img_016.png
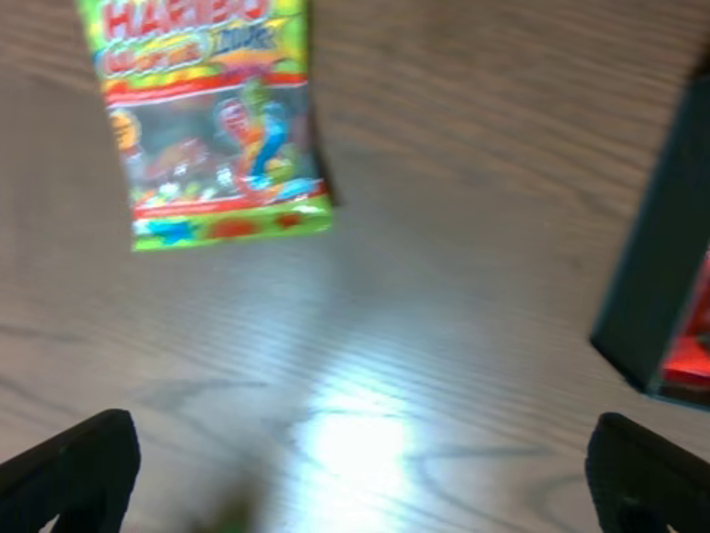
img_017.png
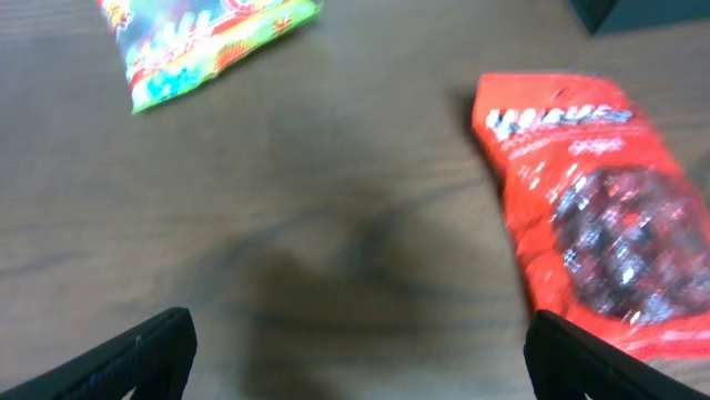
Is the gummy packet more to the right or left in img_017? Right
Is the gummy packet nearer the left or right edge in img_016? Left
